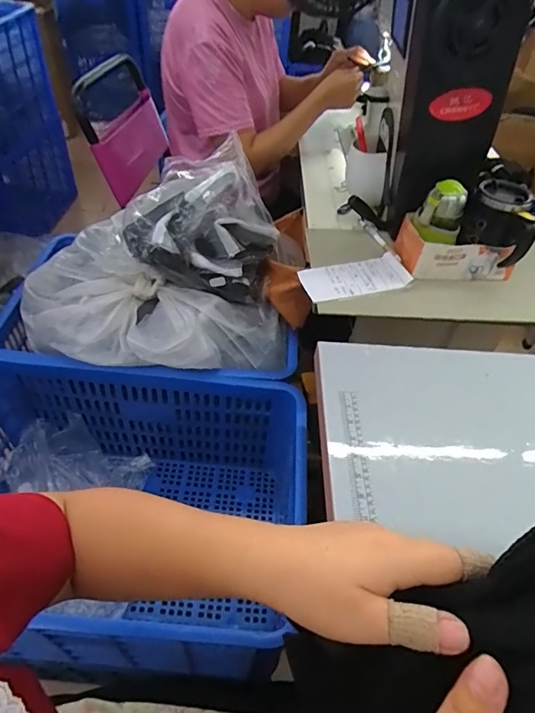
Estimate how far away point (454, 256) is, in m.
0.749
